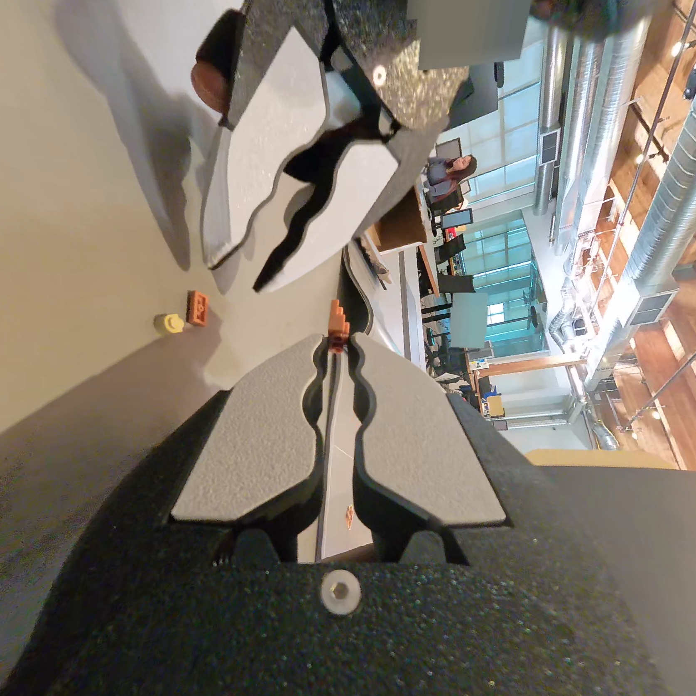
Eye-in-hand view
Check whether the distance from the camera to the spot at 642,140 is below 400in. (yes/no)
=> Yes
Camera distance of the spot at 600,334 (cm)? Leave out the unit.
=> 501.5
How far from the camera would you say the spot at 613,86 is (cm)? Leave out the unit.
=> 412.2
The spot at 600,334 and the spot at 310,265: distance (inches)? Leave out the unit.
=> 239.6
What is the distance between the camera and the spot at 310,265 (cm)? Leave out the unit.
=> 17.1
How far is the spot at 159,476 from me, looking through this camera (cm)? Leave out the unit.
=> 6.8
